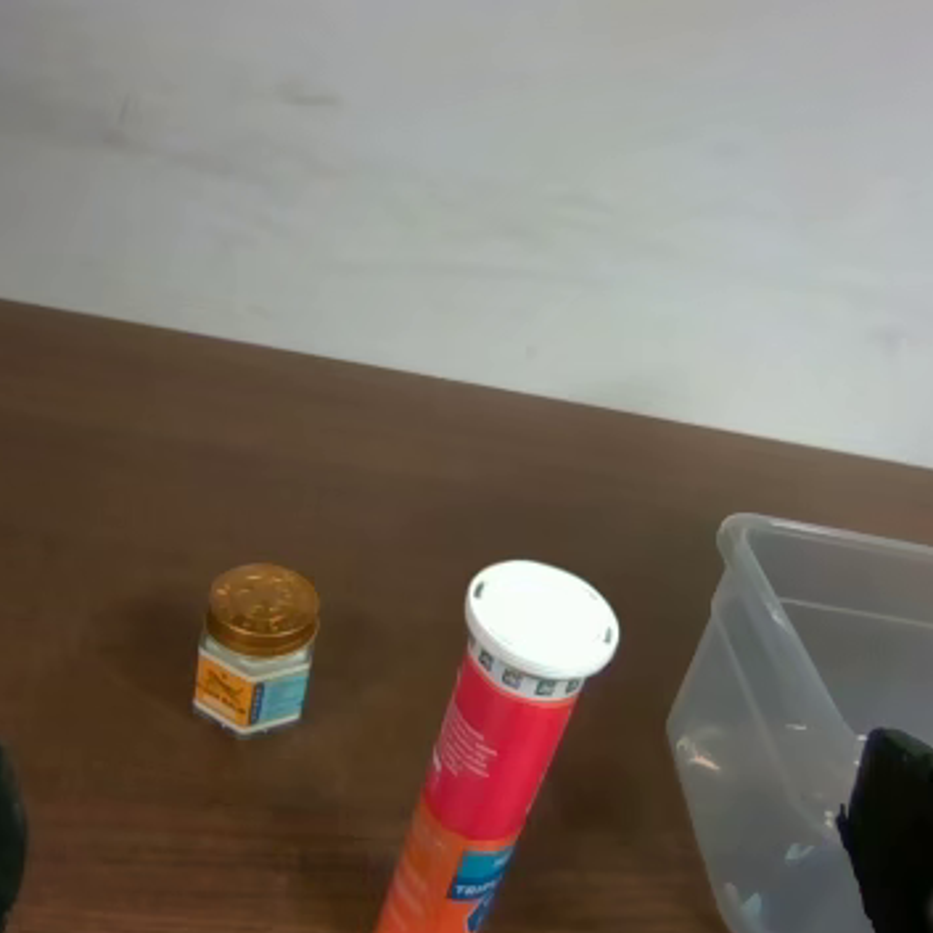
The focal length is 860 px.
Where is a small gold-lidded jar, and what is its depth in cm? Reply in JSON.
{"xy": [262, 598], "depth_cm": 30.0}
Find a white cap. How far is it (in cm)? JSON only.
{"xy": [537, 617], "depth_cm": 18.1}
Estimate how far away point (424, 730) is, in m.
0.338
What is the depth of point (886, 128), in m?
0.569
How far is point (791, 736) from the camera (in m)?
0.255
